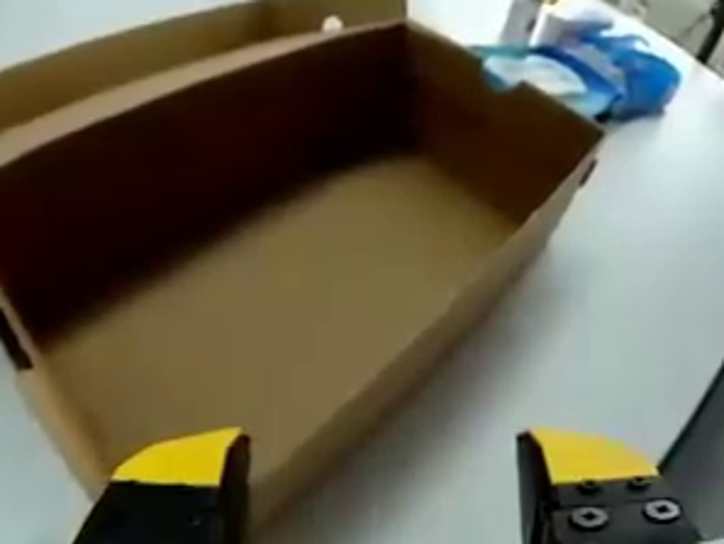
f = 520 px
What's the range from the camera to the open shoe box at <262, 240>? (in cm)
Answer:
Its depth is about 28.2 cm.
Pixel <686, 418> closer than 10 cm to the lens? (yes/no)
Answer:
no
